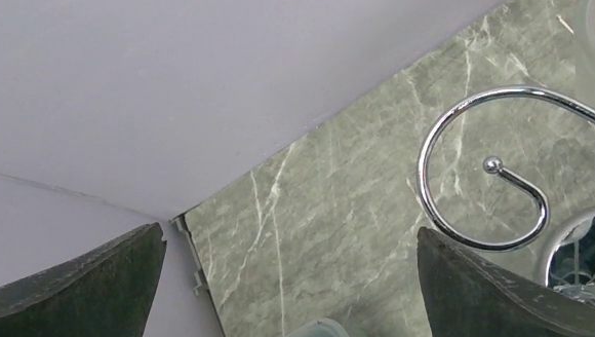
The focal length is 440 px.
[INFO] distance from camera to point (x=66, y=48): 0.343 metres.
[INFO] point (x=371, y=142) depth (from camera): 0.519 metres.
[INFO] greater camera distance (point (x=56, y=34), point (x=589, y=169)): Point (x=589, y=169).
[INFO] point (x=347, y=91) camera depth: 0.530 metres.
